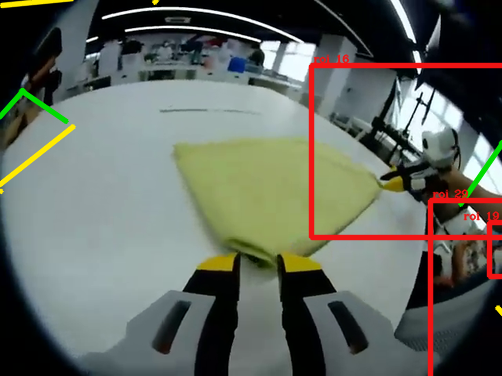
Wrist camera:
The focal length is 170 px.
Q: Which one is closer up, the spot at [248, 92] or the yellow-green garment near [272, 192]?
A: It's the yellow-green garment near [272, 192].
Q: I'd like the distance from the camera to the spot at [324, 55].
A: Close to 312.0 cm.
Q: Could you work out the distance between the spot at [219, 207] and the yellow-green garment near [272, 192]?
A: 7.0 cm or so.
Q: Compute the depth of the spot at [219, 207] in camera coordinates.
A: I'd estimate 16.2 cm.
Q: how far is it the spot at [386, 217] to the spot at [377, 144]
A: About 188.9 cm.
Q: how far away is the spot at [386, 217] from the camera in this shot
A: 24.4 cm from the camera.
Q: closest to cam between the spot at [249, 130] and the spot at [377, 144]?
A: The spot at [249, 130], by the look of it.
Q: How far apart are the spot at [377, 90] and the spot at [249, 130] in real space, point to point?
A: Around 482.2 cm, point to point.
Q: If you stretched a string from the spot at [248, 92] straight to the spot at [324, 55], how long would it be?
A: The distance is about 413.8 cm.
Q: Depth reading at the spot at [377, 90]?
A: The spot at [377, 90] sits about 305.7 cm away.
